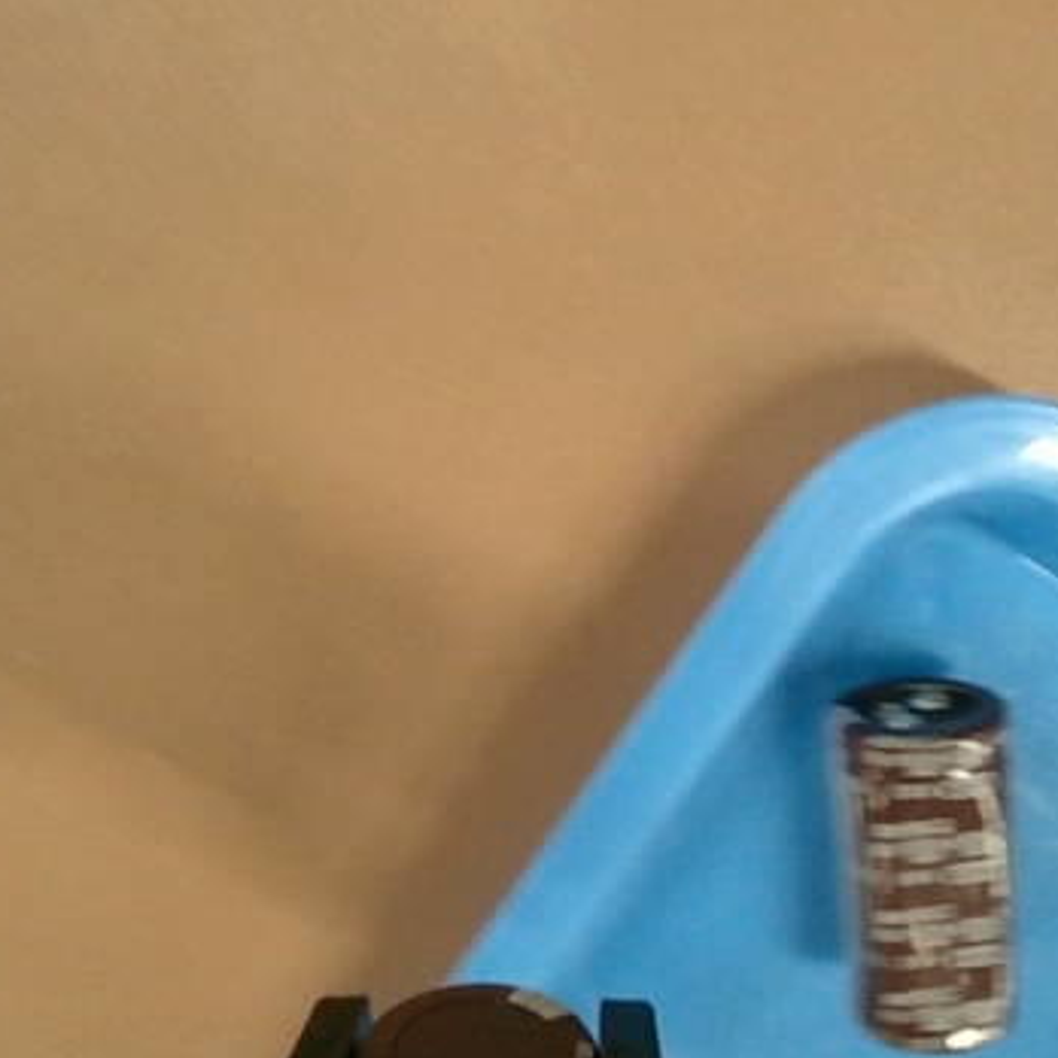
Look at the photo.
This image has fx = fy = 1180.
Give an estimate of the overall length of the electrolytic capacitor at pixel x=919, y=749.
6.6 centimeters
